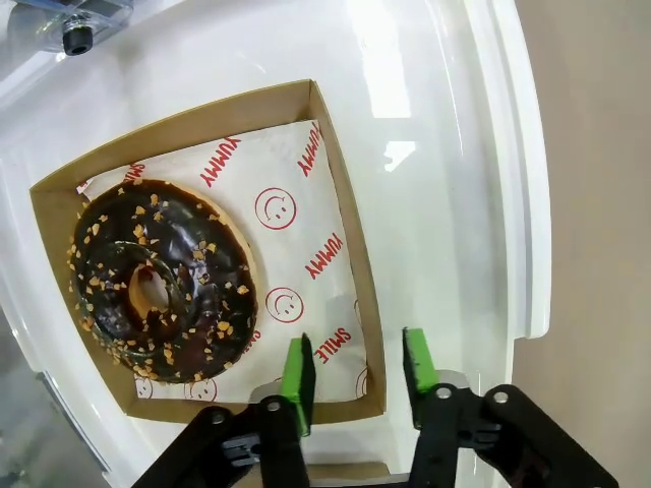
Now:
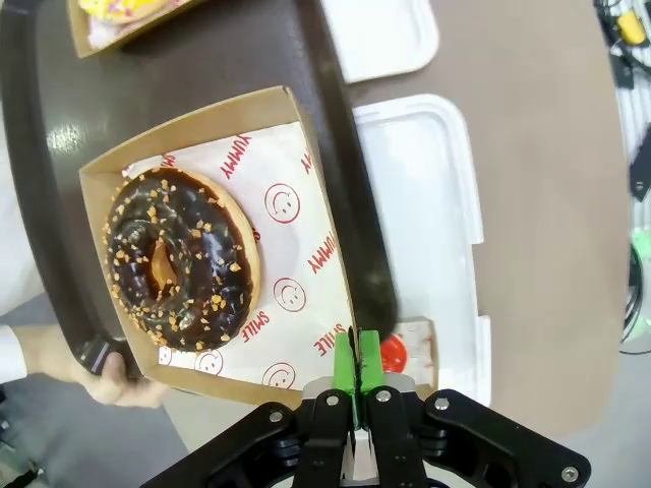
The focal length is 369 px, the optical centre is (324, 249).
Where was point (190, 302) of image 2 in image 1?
moved
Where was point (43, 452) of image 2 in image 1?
[20, 456]
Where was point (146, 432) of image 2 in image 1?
hidden
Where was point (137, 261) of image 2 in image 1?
moved
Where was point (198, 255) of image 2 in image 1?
moved
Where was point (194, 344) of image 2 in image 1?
moved
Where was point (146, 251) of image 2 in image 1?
moved
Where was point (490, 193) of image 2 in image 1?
[570, 195]
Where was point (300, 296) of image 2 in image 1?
moved
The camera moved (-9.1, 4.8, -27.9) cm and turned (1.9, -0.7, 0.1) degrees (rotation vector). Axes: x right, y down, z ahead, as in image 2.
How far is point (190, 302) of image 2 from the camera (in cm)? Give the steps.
In image 1: it moved, so can't triangulate
Depth by eye ≈ 15.2 cm
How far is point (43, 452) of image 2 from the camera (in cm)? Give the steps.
In image 1: (20, 456)
Lens distortion: too large to triangulate
Depth by eye ≈ 246.7 cm
